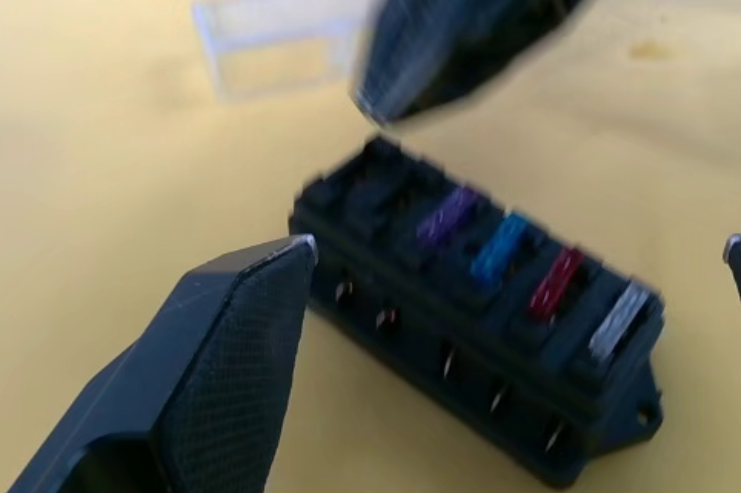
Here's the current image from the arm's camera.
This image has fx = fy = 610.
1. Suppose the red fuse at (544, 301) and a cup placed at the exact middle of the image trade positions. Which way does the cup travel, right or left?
right
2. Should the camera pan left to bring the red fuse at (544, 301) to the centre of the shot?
no
